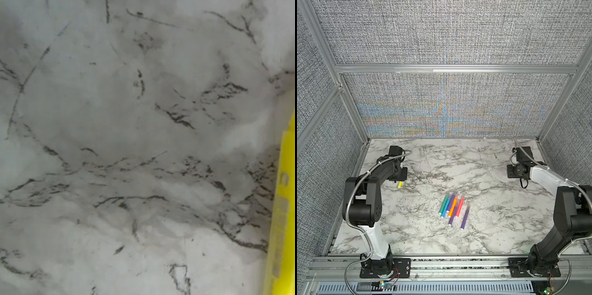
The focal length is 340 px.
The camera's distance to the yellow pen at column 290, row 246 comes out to 11 centimeters.
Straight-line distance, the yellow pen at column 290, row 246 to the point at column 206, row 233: 4 centimeters.
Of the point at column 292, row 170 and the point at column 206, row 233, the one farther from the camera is the point at column 206, row 233.
